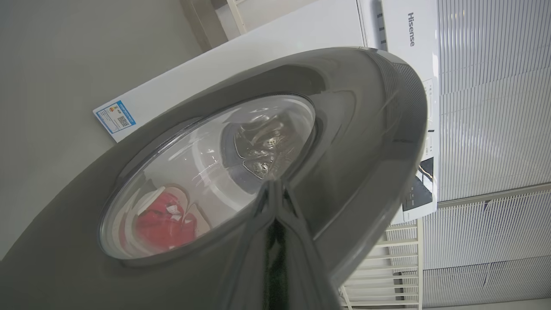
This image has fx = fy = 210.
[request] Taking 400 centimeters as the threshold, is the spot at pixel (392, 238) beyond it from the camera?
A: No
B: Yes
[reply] A: No
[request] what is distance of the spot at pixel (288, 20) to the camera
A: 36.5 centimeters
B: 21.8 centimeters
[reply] A: 36.5 centimeters
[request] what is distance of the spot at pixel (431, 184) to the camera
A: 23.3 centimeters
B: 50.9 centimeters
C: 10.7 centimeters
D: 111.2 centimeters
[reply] B: 50.9 centimeters
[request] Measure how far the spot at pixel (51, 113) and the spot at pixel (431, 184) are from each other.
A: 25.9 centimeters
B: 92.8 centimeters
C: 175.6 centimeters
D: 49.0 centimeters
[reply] B: 92.8 centimeters
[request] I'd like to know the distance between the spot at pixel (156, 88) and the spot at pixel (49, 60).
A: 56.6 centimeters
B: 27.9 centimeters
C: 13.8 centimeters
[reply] B: 27.9 centimeters
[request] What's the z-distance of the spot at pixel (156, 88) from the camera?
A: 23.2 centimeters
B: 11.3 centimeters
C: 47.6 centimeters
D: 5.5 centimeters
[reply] C: 47.6 centimeters
